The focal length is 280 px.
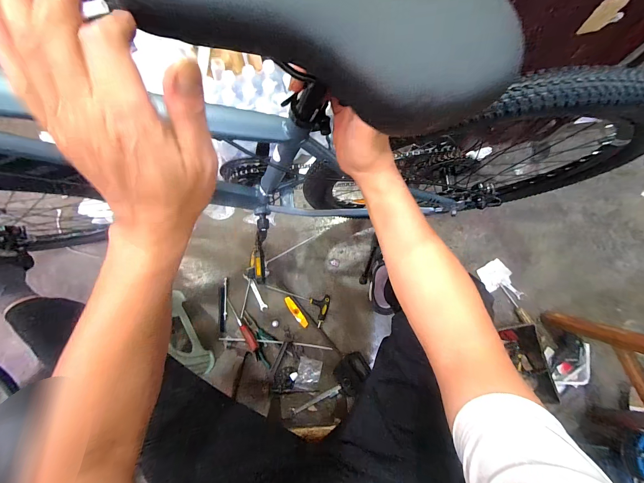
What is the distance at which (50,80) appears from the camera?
0.516 feet

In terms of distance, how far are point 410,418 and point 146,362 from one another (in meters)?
0.339

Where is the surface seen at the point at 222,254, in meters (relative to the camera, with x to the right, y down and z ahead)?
(-0.337, 0.043, 0.945)

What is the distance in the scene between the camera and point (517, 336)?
82.5cm

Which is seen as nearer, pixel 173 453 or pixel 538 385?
pixel 173 453

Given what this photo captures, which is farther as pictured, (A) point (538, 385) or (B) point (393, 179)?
(A) point (538, 385)

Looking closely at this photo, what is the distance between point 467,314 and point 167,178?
308 millimetres

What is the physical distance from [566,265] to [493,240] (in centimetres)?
24.3

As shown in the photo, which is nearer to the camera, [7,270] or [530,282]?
[7,270]

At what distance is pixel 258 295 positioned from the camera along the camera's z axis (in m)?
0.888

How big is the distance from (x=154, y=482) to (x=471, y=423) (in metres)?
0.519

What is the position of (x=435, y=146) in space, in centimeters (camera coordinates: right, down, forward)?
(25.2, -21.2, 62.4)

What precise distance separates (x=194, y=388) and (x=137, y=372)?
1.357ft

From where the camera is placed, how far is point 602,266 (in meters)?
0.945

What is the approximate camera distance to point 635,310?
0.909 meters

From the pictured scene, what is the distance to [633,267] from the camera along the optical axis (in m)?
0.941

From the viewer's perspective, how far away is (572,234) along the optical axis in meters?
0.940

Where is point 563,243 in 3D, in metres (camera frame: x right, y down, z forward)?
(0.805, 0.008, 0.939)

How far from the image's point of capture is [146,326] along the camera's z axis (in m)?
0.239

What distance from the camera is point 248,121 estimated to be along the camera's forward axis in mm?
300

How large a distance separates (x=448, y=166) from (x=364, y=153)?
0.443m

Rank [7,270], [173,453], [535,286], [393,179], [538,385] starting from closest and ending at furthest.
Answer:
[393,179]
[173,453]
[7,270]
[538,385]
[535,286]

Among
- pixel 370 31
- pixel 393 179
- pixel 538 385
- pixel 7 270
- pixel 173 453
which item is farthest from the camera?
pixel 538 385
